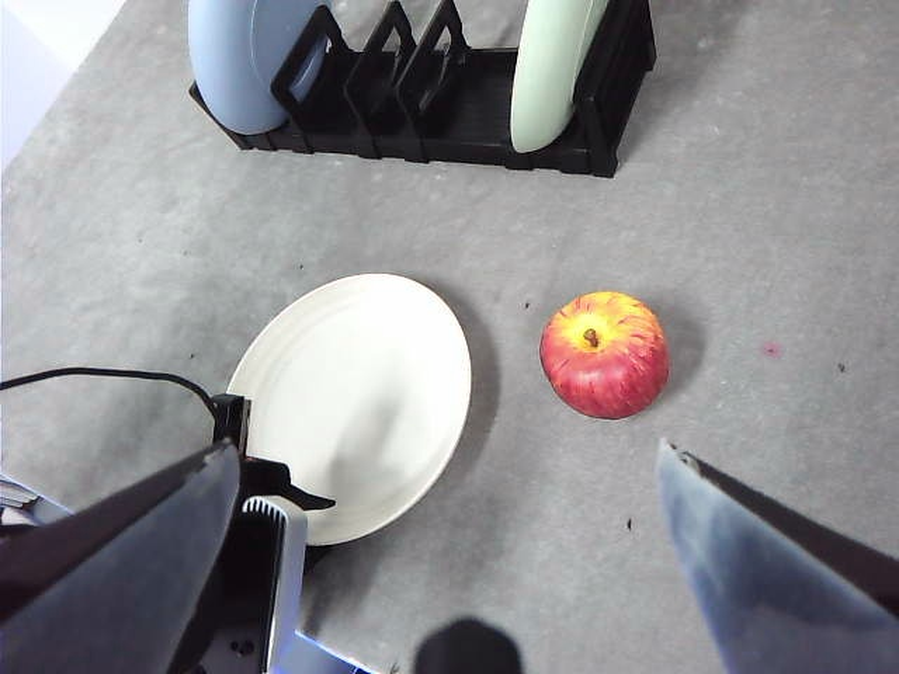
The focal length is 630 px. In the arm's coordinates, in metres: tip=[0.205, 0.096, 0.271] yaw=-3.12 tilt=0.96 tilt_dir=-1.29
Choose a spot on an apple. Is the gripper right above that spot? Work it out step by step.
Apple: pixel (604, 350)
Going straight down, the gripper lands at: (621, 619)
Gap right in the picture ~ 0.016 m, after correcting for the viewing angle (in raw pixels, the point is left of the landing spot)
Gap up in the picture ~ 0.127 m
Picture right, in the arm's axes = (cos(yaw), sin(yaw)) = (cos(-3.12), sin(-3.12)) = (-1.000, -0.022)
Picture up, in the arm's axes = (-sin(yaw), cos(yaw)) = (0.022, -1.000)
Move = gap right * picture right + gap up * picture up = 0.016 * (-1.000, -0.022) + 0.127 * (0.022, -1.000) = (-0.013, -0.127) m
Target = tip + move = (0.205, 0.096) + (-0.013, -0.127) = (0.192, -0.031) m
Distance to move = sqrt((-0.013)**2 + (-0.127)**2) = 0.128 m
Lined up (within 0.02 m)? 0.128 >= 0.02, so no
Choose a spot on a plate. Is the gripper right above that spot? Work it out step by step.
Plate: pixel (357, 378)
Going straight down, the gripper lands at: (621, 619)
Gap right in the picture ~ -0.174 m
Gap up in the picture ~ 0.172 m
Picture right, in the arm's axes = (cos(yaw), sin(yaw)) = (cos(-3.12), sin(-3.12)) = (-1.000, -0.022)
Picture up, in the arm's axes = (-sin(yaw), cos(yaw)) = (0.022, -1.000)
Move = gap right * picture right + gap up * picture up = -0.174 * (-1.000, -0.022) + 0.172 * (0.022, -1.000) = (0.178, -0.168) m
Target = tip + move = (0.205, 0.096) + (0.178, -0.168) = (0.383, -0.072) m
Distance to move = sqrt(0.178**2 + (-0.168)**2) = 0.245 m
Lined up (within 0.02 m)? 0.245 >= 0.02, so no
